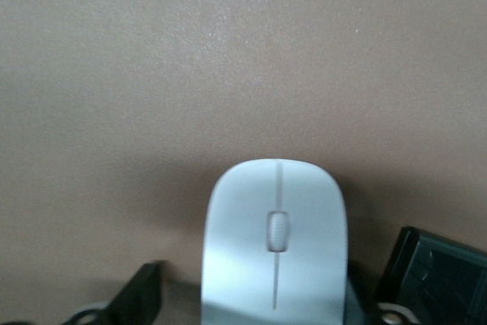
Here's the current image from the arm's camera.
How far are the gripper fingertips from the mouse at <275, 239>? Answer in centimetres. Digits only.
4.1
